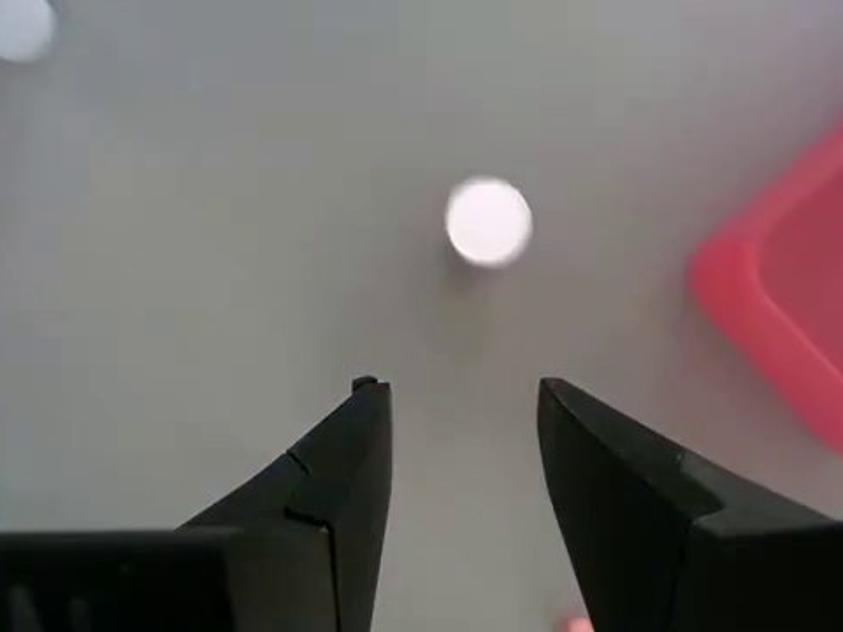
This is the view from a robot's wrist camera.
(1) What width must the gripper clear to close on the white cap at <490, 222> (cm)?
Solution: roughly 2.8 cm
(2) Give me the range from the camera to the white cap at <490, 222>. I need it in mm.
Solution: Its depth is about 182 mm.
